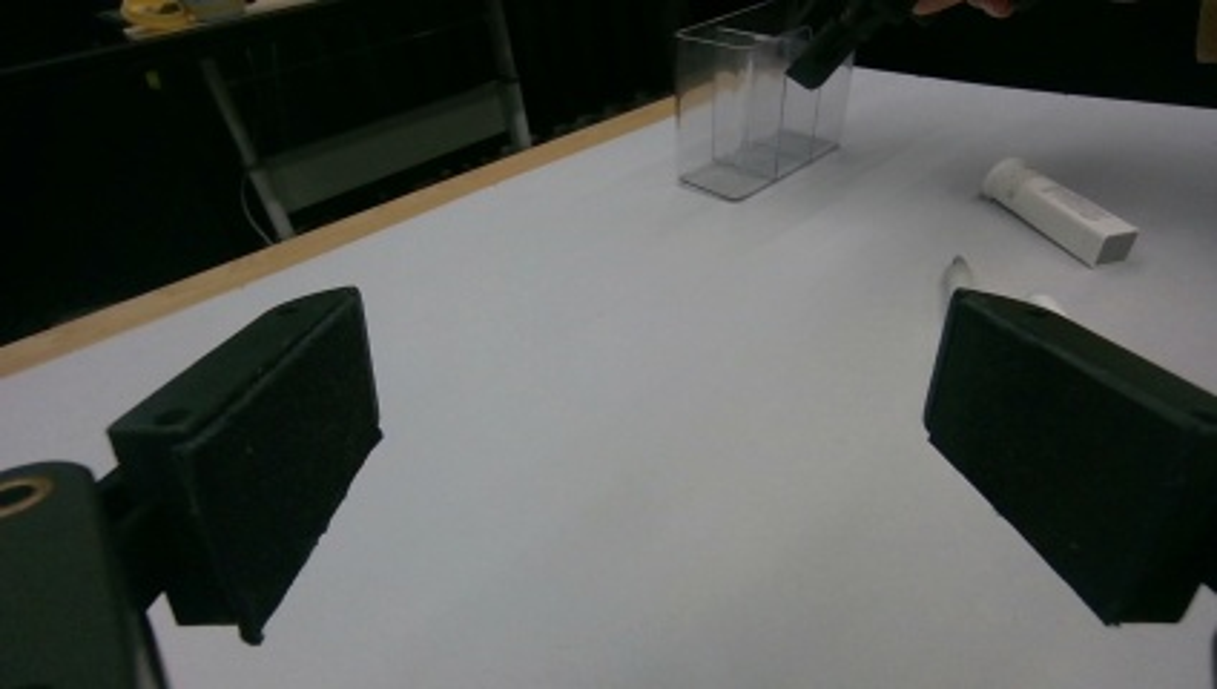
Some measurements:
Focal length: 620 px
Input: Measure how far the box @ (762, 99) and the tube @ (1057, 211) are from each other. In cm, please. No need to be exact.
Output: approx. 18 cm
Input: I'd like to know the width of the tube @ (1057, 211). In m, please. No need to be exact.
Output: approx. 0.03 m
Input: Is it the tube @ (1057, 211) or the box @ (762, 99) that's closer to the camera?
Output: the tube
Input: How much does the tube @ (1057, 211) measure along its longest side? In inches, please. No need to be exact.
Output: approx. 4 in
